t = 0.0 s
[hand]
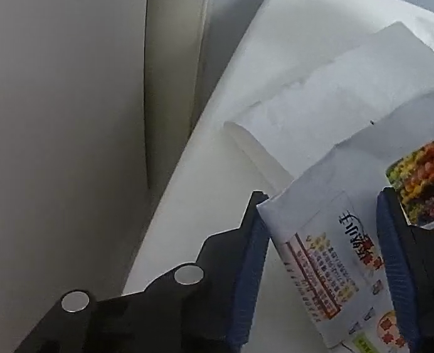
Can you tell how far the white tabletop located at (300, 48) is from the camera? 229 mm
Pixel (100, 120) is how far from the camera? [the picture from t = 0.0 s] 336 mm
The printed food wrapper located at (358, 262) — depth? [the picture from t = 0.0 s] 115 mm
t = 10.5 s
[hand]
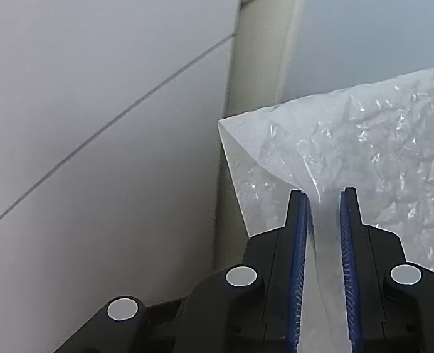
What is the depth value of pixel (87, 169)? 280 mm
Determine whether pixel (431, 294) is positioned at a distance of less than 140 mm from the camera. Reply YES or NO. YES
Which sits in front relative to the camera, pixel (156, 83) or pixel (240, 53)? pixel (156, 83)
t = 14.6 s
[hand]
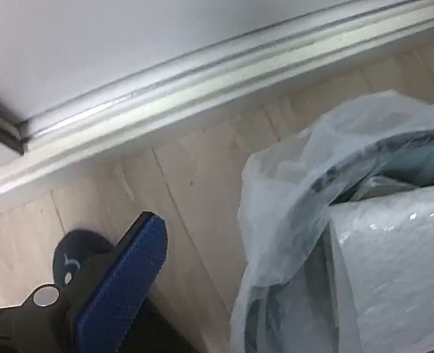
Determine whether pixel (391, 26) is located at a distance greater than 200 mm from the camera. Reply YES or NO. YES
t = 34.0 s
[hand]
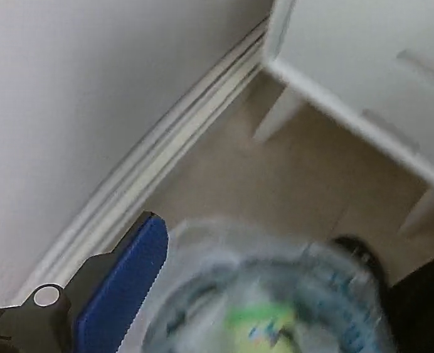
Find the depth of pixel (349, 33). 354 mm
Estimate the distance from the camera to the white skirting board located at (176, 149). 660 mm
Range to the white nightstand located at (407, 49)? 320 mm
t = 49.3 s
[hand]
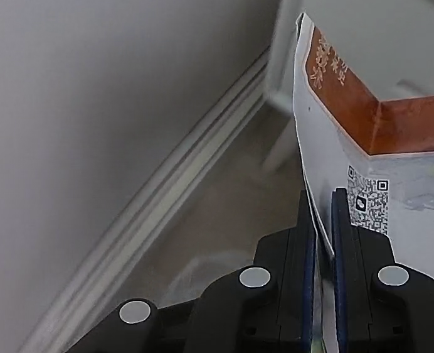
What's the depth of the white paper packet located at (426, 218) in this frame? 137 mm
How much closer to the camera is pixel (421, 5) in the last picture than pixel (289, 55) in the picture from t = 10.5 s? 192 mm
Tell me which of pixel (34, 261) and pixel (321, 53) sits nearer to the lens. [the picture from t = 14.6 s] pixel (321, 53)
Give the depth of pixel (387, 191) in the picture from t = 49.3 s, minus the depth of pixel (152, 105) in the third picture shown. -336 mm
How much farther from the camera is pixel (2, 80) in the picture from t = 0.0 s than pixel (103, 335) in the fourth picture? 101 mm
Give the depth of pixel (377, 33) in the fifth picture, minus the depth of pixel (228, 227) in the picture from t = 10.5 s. -354 mm
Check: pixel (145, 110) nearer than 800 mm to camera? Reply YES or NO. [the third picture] YES
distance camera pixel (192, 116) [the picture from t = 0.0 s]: 495 mm
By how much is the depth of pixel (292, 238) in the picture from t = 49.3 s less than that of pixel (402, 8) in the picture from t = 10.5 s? 263 mm
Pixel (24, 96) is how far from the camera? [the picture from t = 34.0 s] 315 mm
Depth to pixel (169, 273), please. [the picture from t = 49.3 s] 689 mm
